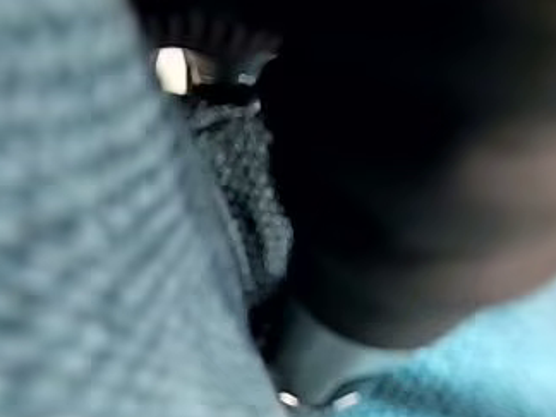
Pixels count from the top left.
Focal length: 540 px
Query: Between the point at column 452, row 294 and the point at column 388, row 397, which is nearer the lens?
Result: point at column 452, row 294
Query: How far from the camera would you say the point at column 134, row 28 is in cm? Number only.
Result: 7.2
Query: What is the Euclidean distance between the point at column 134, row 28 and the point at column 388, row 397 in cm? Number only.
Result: 7.4
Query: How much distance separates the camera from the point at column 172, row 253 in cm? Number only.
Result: 6.5
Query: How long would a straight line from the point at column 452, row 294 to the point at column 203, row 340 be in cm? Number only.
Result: 3.1
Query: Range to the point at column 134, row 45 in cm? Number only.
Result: 6.9
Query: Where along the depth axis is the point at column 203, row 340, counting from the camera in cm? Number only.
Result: 6.4
